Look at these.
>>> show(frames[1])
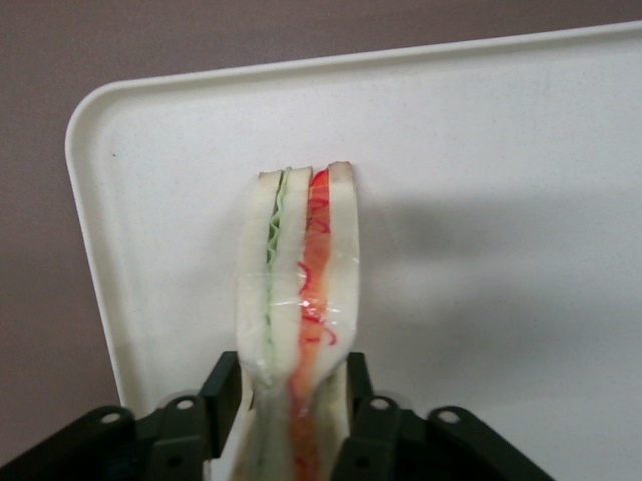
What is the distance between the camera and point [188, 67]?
19.0 cm
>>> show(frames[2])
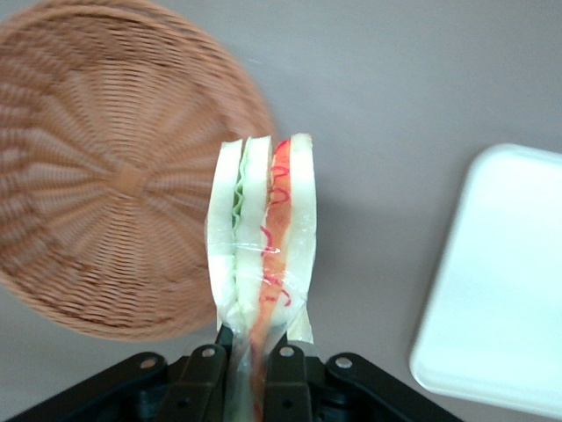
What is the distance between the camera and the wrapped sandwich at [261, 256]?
14.1 cm
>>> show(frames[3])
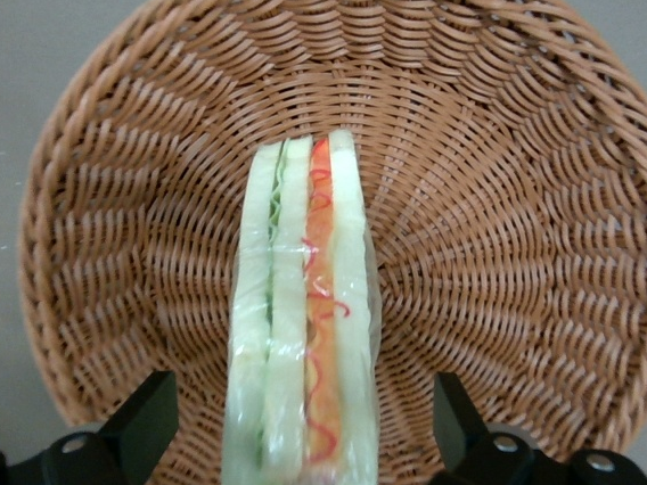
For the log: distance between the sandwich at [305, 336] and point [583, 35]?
15.4 cm
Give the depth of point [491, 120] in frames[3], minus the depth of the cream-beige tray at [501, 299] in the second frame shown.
-13.8 cm
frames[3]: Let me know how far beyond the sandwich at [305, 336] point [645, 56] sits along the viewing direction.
6.7 cm
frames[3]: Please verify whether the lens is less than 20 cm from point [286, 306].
yes
